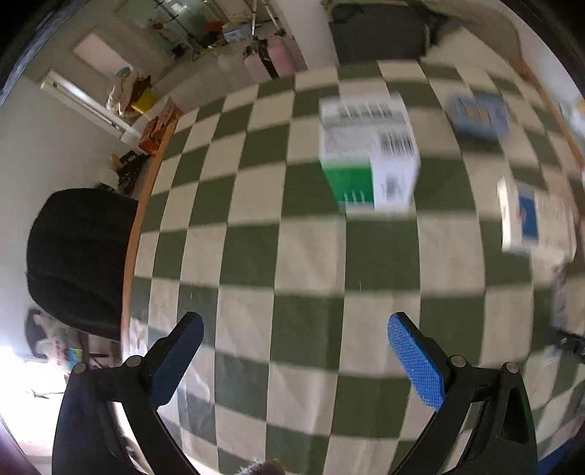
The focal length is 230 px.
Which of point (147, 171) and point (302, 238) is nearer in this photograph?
point (302, 238)

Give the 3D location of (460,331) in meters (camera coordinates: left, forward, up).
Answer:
(-0.153, 0.152, -0.075)

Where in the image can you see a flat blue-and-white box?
(533,219)

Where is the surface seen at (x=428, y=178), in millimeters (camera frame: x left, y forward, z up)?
(-142, 197, 74)

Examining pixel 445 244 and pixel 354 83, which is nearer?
pixel 445 244

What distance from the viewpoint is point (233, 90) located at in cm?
150.5

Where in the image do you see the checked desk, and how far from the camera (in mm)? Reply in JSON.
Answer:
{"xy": [310, 256], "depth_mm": 220}

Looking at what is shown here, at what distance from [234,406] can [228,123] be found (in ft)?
1.352

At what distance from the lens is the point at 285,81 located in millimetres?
314

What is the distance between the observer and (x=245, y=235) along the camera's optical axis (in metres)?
0.253

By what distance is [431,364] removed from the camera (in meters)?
0.062

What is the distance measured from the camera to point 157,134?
1.408 meters

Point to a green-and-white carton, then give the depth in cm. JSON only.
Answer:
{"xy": [369, 156], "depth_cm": 13.9}

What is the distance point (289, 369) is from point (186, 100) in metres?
2.590

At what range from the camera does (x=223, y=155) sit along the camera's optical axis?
0.304m

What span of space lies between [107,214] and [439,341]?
93.9cm

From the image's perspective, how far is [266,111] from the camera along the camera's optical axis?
302mm

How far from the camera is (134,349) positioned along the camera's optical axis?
280 millimetres

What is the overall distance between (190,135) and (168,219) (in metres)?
0.177

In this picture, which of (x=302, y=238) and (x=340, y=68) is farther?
(x=340, y=68)
